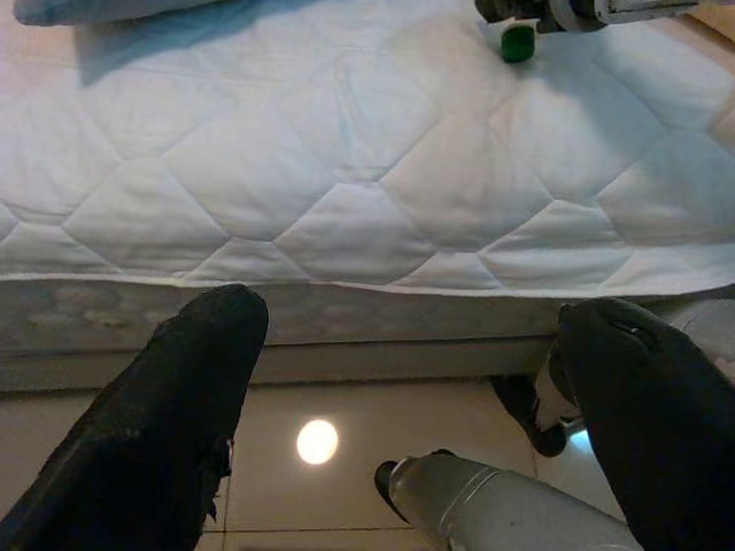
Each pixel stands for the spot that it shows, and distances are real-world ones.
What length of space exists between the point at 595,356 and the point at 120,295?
1.717ft

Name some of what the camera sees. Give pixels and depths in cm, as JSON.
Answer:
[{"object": "green cap", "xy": [519, 43], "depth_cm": 39.4}]

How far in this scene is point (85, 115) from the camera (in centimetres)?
40.8

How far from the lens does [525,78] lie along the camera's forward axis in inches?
15.75

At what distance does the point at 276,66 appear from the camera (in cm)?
41.5

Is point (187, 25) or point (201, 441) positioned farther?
point (187, 25)

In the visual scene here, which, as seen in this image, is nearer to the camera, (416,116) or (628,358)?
(628,358)

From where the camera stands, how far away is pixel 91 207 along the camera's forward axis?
0.413 m

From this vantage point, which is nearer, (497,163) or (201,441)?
(201,441)

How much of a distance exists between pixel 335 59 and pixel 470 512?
0.387 metres

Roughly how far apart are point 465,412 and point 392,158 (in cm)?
57.8

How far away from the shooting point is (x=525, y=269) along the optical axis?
0.430m

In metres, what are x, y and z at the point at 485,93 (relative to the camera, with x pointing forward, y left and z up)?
(0.398, -0.096, 0.155)

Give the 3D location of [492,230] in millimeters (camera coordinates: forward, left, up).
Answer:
(409, -105, 39)

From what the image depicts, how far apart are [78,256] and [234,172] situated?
189 mm

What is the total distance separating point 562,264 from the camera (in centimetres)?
42.3

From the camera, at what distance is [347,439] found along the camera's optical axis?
2.723ft

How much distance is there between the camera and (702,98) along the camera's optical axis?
1.263 feet
